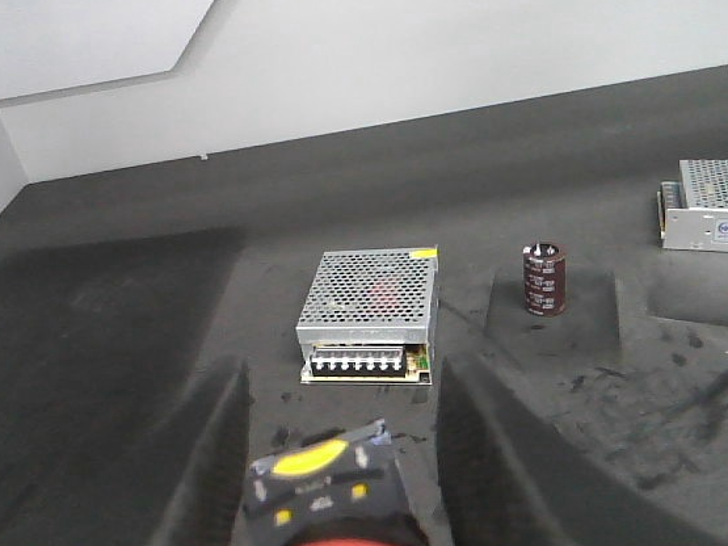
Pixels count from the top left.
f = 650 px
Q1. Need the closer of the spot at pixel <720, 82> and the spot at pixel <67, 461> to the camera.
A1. The spot at pixel <67, 461>.

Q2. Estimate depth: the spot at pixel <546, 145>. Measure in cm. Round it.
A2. 78 cm.

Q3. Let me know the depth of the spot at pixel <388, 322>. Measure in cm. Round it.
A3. 46 cm.

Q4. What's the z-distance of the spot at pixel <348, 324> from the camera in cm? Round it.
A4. 47 cm.

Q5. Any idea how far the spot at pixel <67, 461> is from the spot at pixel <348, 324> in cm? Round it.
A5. 21 cm.

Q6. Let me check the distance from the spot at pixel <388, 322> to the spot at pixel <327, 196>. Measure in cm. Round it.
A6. 31 cm.

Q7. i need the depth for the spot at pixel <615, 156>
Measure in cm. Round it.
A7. 73 cm.

